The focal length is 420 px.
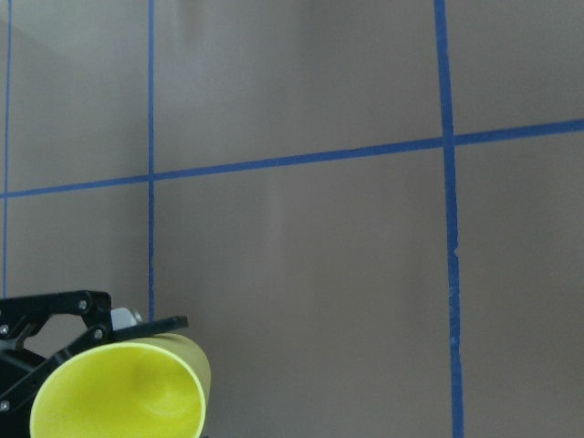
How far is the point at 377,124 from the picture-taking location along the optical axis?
42.9cm

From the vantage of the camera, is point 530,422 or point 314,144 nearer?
point 530,422

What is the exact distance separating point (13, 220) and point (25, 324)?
0.647 m

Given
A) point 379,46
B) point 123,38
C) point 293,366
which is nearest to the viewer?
point 379,46

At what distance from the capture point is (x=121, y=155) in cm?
63.1

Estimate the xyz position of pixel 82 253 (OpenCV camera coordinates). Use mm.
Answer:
(-336, 58, 674)

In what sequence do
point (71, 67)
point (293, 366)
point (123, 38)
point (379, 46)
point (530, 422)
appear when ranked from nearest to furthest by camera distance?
point (530, 422) < point (379, 46) < point (293, 366) < point (123, 38) < point (71, 67)

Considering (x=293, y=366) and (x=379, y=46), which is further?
(x=293, y=366)

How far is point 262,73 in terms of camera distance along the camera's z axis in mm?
504

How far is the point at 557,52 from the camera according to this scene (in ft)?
1.153

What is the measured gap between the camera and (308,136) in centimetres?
46.9

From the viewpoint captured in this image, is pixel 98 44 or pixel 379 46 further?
pixel 98 44

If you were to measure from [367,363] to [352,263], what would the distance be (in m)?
0.102

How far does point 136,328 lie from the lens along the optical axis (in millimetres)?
244

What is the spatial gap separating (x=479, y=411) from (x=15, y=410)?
355 millimetres

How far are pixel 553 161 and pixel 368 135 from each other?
0.548ft

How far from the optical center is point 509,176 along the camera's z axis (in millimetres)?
367

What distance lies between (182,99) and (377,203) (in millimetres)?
310

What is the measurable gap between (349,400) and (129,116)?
0.491 meters

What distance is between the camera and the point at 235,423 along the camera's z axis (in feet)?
1.671

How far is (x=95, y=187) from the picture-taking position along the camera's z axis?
2.178 ft

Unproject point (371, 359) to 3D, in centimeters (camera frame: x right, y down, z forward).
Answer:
(8.0, 14.3, 42.4)

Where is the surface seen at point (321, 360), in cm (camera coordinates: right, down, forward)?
(3.2, 15.4, 45.3)
